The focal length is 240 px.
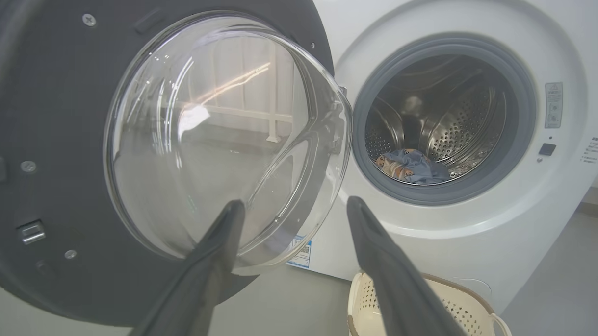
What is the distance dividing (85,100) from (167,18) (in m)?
0.093

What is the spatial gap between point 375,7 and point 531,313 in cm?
89.3

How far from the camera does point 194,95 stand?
22.1cm

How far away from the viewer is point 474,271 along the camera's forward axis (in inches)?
21.23

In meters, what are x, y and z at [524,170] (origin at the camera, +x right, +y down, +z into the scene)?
(0.446, 0.004, 0.447)

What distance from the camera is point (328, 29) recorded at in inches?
17.47

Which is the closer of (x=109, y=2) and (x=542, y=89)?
(x=109, y=2)

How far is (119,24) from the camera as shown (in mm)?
176

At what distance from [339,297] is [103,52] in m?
0.691

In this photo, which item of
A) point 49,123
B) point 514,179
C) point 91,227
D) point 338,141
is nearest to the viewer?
point 49,123

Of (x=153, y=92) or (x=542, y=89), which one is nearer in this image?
(x=153, y=92)

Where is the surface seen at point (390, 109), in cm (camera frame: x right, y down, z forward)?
(31.2, -19.7, 81.2)

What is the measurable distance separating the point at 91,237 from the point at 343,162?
30.0 cm

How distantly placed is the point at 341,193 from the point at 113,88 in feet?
1.555

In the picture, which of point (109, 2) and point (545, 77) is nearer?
point (109, 2)

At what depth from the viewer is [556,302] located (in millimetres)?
644

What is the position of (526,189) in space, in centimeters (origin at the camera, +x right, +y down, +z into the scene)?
(46.3, 4.4, 45.8)

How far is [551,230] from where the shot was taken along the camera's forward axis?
45.3cm

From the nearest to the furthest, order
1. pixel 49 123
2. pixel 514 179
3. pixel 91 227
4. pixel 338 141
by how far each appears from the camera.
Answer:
pixel 49 123
pixel 91 227
pixel 338 141
pixel 514 179

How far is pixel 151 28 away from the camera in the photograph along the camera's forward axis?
19.3cm

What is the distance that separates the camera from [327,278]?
69.1 cm

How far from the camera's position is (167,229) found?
233mm

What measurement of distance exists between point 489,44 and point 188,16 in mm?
466
